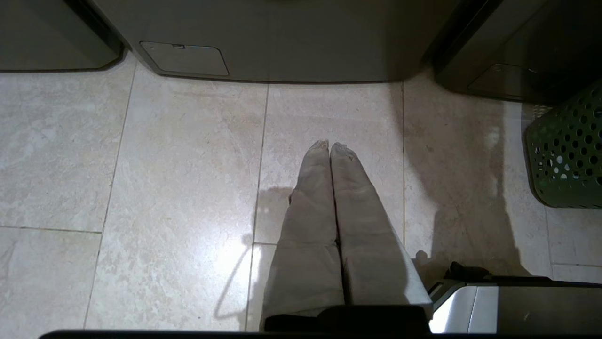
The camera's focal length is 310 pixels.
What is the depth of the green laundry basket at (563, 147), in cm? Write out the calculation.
Real span ≈ 21.4 cm
Edge pixels: (563, 103), (563, 206)
Span in pixels = 206 - 103 = 103 px
Distance = focal length · real span / span in pixels = 310 · 21.4 / 103 = 64.4 cm
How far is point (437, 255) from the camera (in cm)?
67.5
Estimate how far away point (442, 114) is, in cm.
74.2
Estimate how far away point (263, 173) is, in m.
0.710
